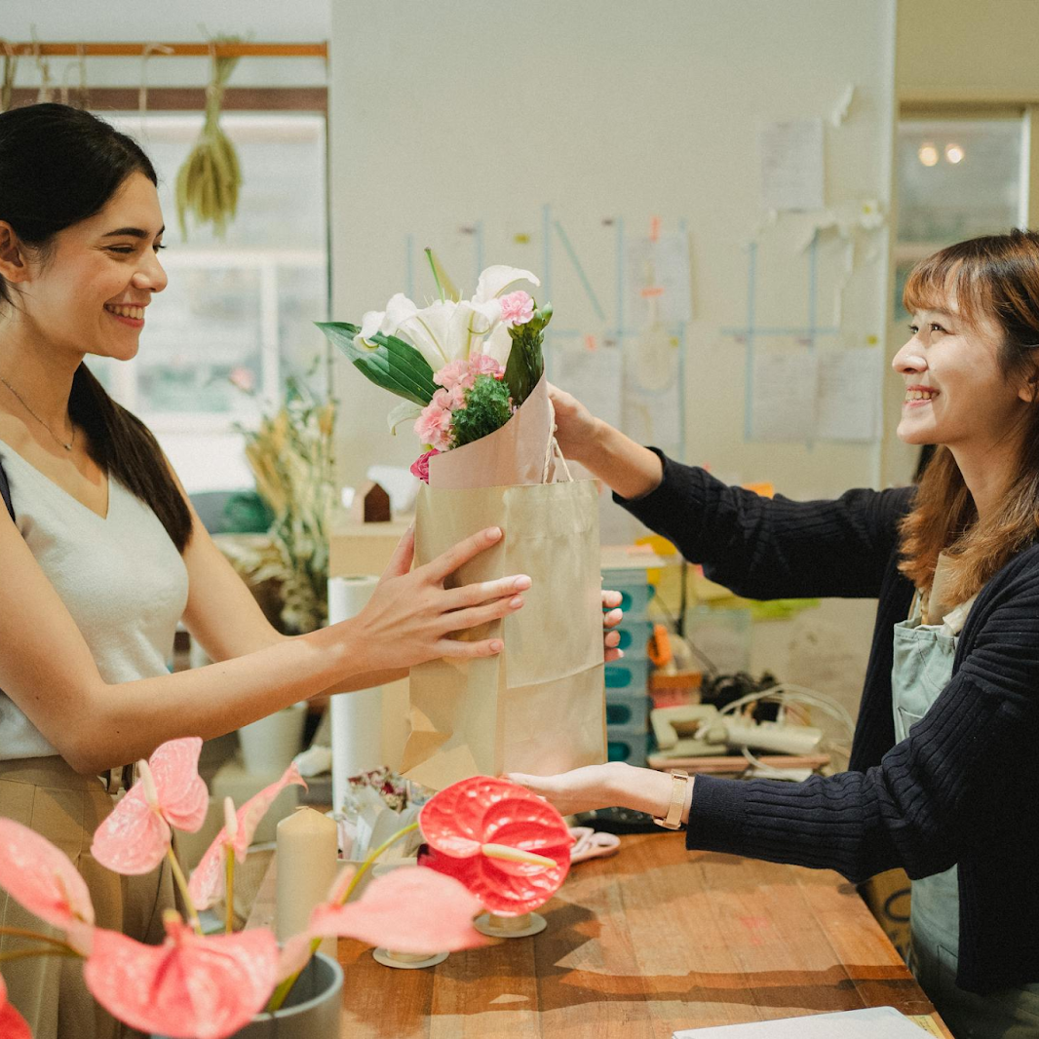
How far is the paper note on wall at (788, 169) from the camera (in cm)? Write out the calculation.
Edge pixels: (792, 120), (792, 210)
True size: about 23.3 cm
Size in the image = 210 - 120 = 90 px
Focal length: about 1130 px
Depth = focal length * true size / size in the image = 1130 * 23.3 / 90 = 292.5 cm
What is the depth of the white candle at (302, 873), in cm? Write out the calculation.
Edge pixels: (301, 807), (301, 932)
True size: about 13.2 cm
Size in the image = 932 - 807 = 125 px
Depth = focal length * true size / size in the image = 1130 * 13.2 / 125 = 119.3 cm
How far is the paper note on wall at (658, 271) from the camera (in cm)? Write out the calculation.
Edge pixels: (670, 231), (671, 326)
True size: about 25.0 cm
Size in the image = sqrt((671 - 670)^2 + (326 - 231)^2) = 95 px
Depth = focal length * true size / size in the image = 1130 * 25.0 / 95 = 297.4 cm
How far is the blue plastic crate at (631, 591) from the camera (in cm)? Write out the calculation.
Edge pixels: (602, 587), (653, 587)
True size: about 10.4 cm
Size in the image = 653 - 602 = 51 px
Depth = focal length * true size / size in the image = 1130 * 10.4 / 51 = 230.4 cm
